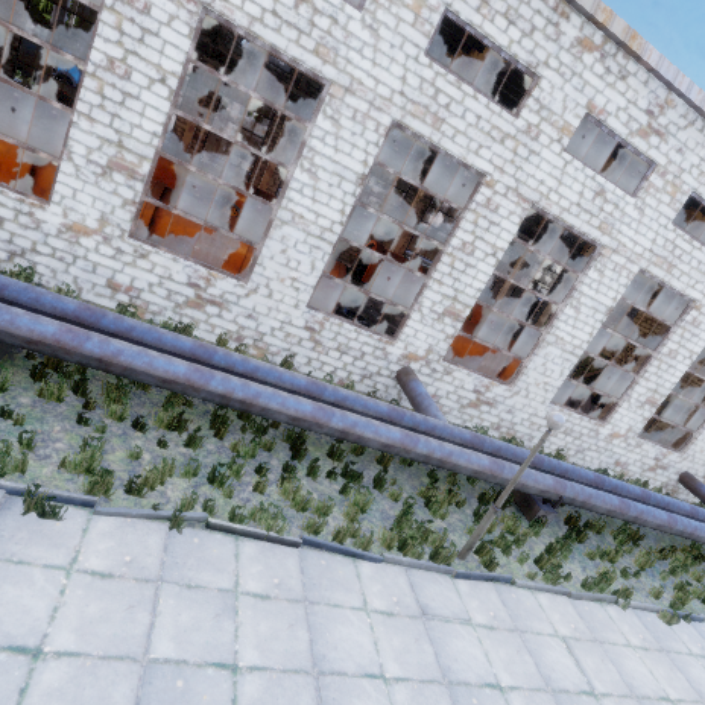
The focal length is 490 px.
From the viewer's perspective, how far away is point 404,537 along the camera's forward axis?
863cm

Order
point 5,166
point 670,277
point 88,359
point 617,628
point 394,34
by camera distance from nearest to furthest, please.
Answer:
point 88,359 → point 617,628 → point 394,34 → point 5,166 → point 670,277

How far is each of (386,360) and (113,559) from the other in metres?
9.31

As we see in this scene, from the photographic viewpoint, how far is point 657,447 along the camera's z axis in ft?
59.8

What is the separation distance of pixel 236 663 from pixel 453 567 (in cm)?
469

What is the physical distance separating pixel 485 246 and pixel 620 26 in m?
5.90

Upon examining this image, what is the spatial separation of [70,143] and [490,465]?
11.4 metres

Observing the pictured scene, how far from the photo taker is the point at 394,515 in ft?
31.7

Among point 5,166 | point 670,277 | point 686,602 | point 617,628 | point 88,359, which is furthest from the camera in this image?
point 670,277

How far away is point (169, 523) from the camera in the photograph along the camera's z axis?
708 centimetres

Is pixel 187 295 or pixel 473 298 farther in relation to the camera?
pixel 473 298

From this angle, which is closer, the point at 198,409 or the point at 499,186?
the point at 198,409

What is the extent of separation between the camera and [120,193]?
1112 cm

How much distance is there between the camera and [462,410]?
51.2 feet

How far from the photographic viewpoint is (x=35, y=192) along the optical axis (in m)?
13.3

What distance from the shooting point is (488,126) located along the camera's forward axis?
39.3ft

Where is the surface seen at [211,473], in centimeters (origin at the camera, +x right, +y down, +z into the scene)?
(-229, 199, 808)

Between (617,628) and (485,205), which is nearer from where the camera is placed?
(617,628)

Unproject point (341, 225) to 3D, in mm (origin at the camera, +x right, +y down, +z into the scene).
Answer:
(-263, -3201, 12342)

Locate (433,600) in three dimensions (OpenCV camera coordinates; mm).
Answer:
(1357, 4110, 7962)

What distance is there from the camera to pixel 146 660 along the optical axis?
5.32 meters

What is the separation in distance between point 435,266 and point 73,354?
9047 millimetres

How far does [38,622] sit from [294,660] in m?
2.85
